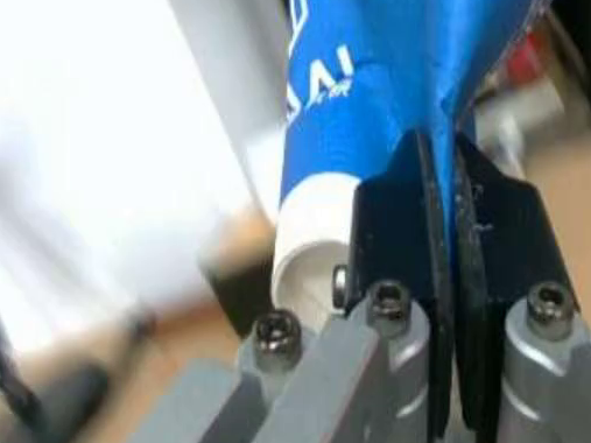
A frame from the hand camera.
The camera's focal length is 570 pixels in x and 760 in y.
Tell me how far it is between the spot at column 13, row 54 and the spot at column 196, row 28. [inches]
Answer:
9.3 in
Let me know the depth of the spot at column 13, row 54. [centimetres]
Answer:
73.9 cm
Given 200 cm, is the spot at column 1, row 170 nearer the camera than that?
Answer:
yes
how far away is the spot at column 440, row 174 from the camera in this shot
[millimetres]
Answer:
118 mm
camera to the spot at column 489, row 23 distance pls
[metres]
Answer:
0.125 m
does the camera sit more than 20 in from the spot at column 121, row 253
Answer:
yes
